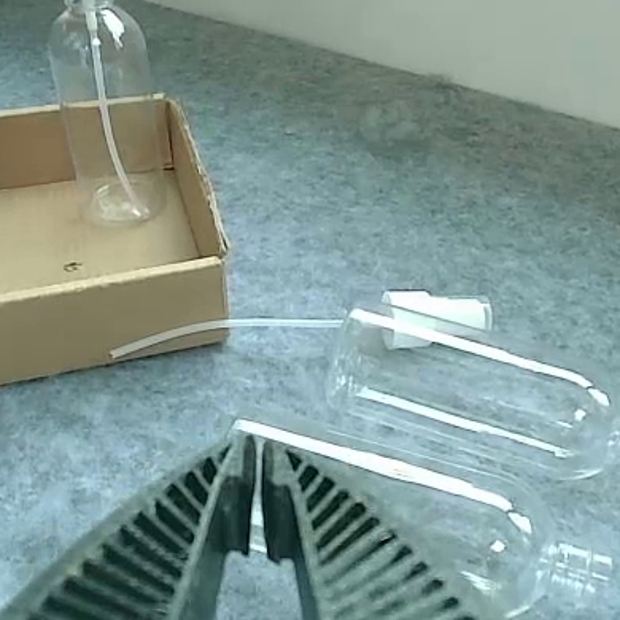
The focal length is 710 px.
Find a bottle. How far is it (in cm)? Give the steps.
Location: (96, 42)
Edge pixels: (56, 88), (149, 67)
Apparent size = √((149 - 56)² + (88 - 67)²) = 95 px
True size ≈ 4.0 cm
Depth = focal length · true size / apparent size = 710 · 4.0 / 95 = 29.9 cm
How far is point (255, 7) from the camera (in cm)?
53.7
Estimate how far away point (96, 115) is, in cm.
30.7
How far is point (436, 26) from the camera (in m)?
0.462
